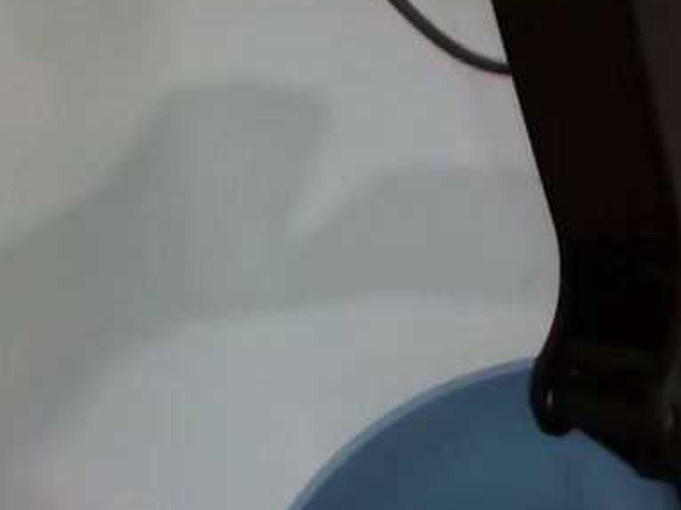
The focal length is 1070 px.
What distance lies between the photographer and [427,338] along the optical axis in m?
0.379

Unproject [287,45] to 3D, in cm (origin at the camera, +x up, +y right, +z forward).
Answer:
(9.4, -2.4, 48.5)

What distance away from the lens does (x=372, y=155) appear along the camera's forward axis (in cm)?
43.8

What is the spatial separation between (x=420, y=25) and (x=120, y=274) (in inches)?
6.76

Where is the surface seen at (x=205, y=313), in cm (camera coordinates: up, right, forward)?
(-2.2, -5.1, 40.2)

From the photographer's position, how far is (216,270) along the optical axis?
0.414 metres

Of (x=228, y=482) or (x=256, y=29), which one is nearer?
(x=228, y=482)

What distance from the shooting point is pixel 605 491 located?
305 mm

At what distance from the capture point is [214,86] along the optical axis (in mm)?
476

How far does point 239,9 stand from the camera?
1.654 feet

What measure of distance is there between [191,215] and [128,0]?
0.475ft

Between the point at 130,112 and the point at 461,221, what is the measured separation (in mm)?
162

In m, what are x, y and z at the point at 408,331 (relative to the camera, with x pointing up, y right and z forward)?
(-0.027, 0.024, 0.382)

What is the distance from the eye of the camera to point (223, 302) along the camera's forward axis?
404 mm

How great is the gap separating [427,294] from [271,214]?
76 millimetres

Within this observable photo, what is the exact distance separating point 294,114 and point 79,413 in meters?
0.157

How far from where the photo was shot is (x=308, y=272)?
1.336ft

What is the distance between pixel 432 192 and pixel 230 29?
0.141 meters

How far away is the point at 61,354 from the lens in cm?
40.3
